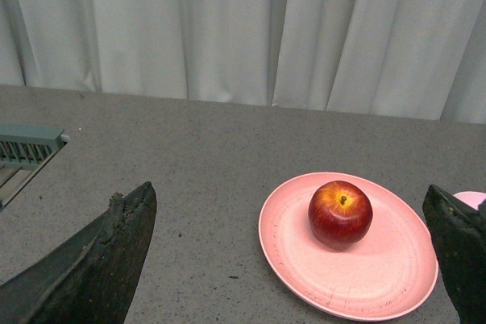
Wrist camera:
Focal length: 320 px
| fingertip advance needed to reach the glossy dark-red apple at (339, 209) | 21.1 cm |
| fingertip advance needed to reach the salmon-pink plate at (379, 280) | 16.5 cm |
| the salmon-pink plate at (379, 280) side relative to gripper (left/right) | right |
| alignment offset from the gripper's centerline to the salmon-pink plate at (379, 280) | right by 13.6 cm; down by 27.4 cm |
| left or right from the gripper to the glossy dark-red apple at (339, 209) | right |
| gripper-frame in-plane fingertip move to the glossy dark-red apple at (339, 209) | right by 8.9 cm; down by 20.3 cm |
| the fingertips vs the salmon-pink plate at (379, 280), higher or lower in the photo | higher |
